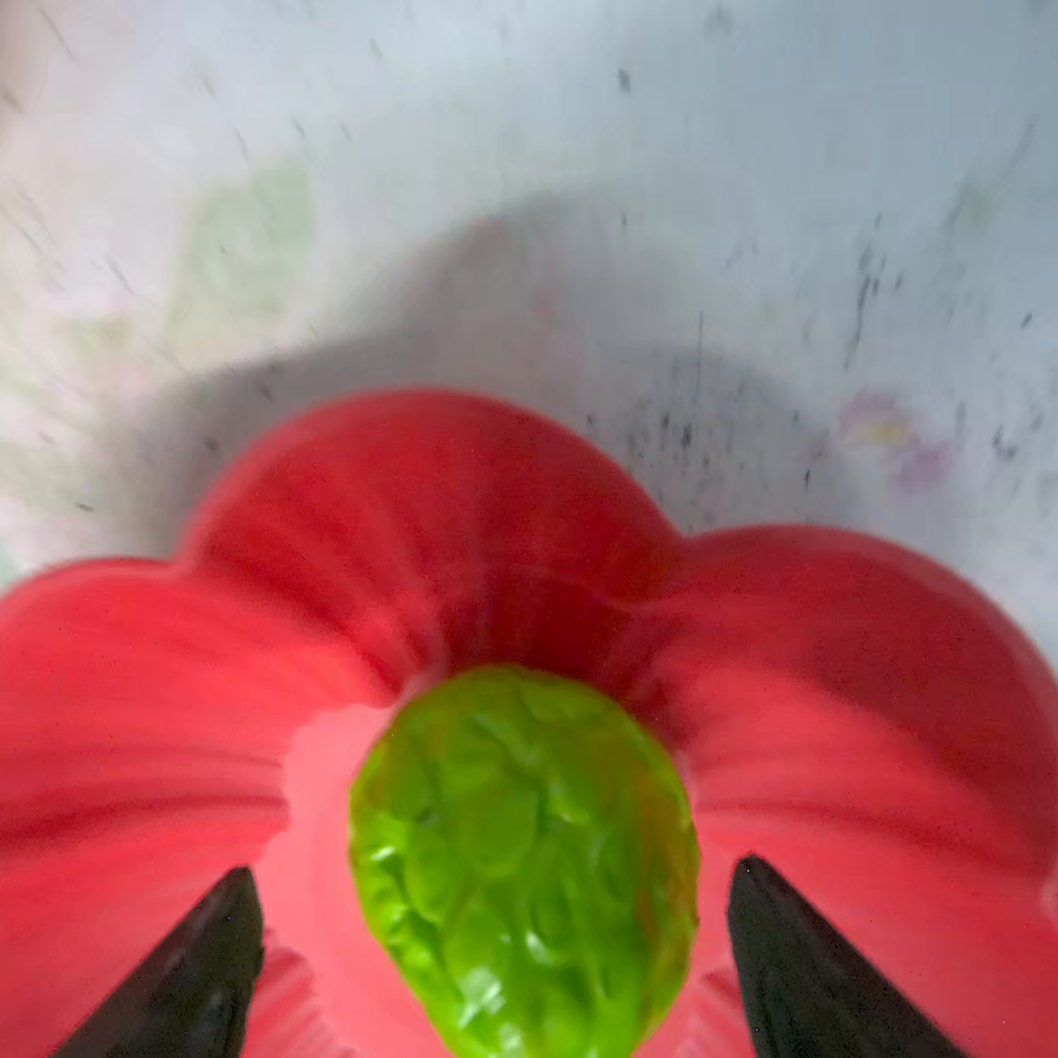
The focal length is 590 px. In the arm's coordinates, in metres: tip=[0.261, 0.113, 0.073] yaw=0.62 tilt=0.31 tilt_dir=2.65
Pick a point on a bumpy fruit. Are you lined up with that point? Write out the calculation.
Bumpy fruit: at (525, 852)
Where the gripper would land: (485, 882)
Offset right in the image ≈ 0.006 m
Offset up in the image ≈ 0.003 m
Image right, in the arm's axes = (cos(yaw), sin(yaw)) = (cos(0.62), sin(0.62)) = (0.814, 0.581)
Image up, in the arm's axes = (-sin(yaw), cos(yaw)) = (-0.581, 0.814)
Move = offset right * image right + offset up * image up = 0.006 * (0.814, 0.581) + 0.003 * (-0.581, 0.814) = (0.003, 0.006) m
Goal = tip + move = (0.261, 0.113) + (0.003, 0.006) = (0.264, 0.119) m
Length of the move = sqrt(0.003^2 + 0.006^2) = 0.007 m
Lined up (within 0.02 m)? 0.007 < 0.02, so yes
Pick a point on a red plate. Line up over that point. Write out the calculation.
Red plate: at (425, 494)
Where the gripper would land: (485, 882)
Offset right in the image ≈ -0.016 m
Offset up in the image ≈ 0.055 m
Image right, in the arm's axes = (cos(yaw), sin(yaw)) = (cos(0.62), sin(0.62)) = (0.814, 0.581)
Image up, in the arm's axes = (-sin(yaw), cos(yaw)) = (-0.581, 0.814)
Move = offset right * image right + offset up * image up = -0.016 * (0.814, 0.581) + 0.055 * (-0.581, 0.814) = (-0.045, 0.035) m
Goal = tip + move = (0.261, 0.113) + (-0.045, 0.035) = (0.216, 0.148) m
Length of the move = sqrt((-0.045)^2 + 0.035^2) = 0.057 m
Lined up before the move (within 0.02 m)? 0.057 >= 0.02, so no
